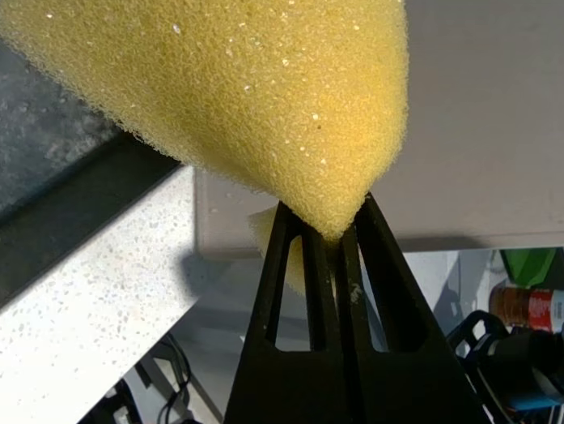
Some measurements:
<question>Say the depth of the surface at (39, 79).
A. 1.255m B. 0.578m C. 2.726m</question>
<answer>B</answer>
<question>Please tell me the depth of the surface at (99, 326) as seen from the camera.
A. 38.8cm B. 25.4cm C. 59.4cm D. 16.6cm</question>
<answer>A</answer>
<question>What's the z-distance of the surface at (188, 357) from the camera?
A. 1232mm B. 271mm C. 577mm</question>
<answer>A</answer>
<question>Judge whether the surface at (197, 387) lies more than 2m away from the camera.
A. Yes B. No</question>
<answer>B</answer>
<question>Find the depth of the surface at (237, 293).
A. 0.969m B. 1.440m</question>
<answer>A</answer>
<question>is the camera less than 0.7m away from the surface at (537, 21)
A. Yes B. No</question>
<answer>A</answer>
